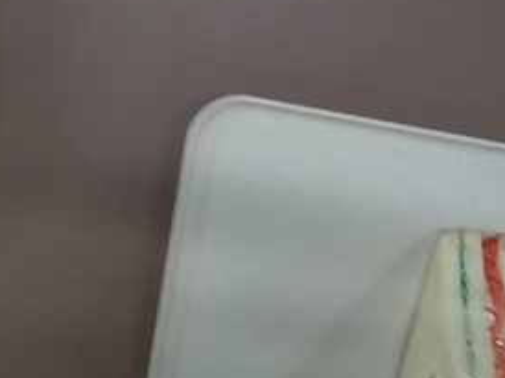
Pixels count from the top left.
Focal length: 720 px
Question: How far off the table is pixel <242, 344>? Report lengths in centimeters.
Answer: 0.0

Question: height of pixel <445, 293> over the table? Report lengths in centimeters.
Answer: 3.4

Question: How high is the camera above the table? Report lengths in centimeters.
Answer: 45.2

